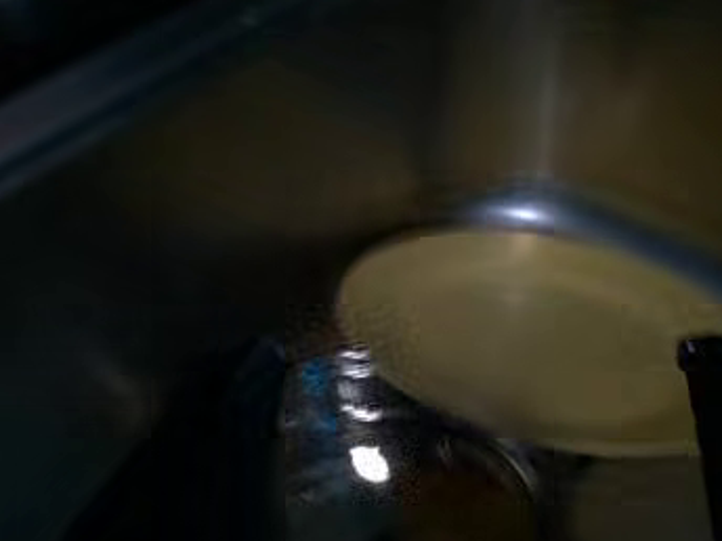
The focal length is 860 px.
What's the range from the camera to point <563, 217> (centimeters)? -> 49.5 cm.
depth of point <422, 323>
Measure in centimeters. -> 44.3 cm.
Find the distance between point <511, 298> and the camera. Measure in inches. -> 19.1 in.
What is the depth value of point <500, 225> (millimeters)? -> 499 mm.
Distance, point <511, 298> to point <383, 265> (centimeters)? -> 8.1 cm.
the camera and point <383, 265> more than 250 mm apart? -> Yes.
